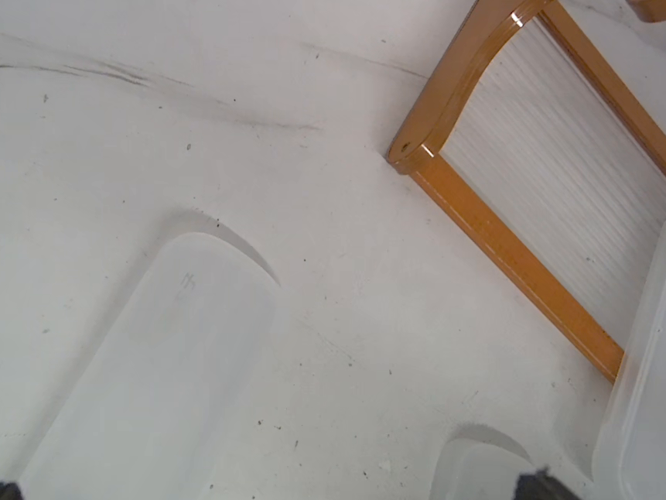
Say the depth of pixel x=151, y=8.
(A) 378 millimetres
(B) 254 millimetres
(B)

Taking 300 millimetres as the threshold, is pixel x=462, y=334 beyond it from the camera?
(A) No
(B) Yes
(B)

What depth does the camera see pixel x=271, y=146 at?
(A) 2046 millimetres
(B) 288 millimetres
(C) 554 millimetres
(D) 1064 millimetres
(B)

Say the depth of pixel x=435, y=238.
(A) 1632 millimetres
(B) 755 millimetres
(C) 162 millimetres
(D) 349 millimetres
(D)

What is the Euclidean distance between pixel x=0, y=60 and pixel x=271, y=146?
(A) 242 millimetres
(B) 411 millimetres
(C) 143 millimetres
(C)

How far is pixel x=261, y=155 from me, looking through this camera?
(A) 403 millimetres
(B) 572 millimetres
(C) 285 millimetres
(C)

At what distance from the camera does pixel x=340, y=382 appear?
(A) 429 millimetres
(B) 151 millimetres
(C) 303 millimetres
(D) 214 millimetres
(C)

